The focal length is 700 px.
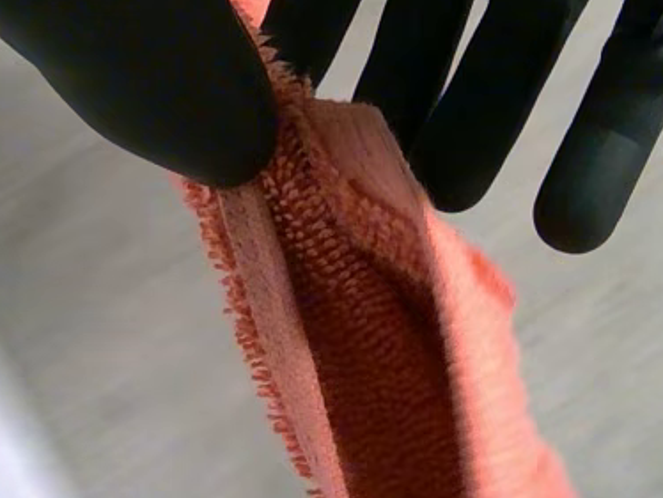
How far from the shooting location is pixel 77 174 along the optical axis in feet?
1.943

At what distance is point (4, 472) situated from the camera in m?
0.517

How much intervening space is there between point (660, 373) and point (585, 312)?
0.069m

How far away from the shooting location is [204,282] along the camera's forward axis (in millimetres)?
567

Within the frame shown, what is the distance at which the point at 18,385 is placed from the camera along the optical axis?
0.581 m

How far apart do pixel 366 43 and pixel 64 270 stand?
310 millimetres

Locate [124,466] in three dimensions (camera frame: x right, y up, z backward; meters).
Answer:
(-0.162, -0.172, -0.561)

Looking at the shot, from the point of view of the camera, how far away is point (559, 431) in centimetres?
51.6

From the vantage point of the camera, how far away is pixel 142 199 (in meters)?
0.582

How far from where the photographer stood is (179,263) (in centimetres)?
57.1

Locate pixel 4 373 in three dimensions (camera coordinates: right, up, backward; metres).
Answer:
(-0.267, -0.101, -0.583)

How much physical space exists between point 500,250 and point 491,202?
38 millimetres

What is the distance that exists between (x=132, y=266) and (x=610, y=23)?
1.419 ft

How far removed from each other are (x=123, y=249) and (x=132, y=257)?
0.011 metres

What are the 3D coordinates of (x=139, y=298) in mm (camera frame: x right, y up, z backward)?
(-155, -40, -574)

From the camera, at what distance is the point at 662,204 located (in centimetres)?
52.1

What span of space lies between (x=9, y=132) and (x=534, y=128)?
44.0cm

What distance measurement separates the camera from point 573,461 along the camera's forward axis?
513mm
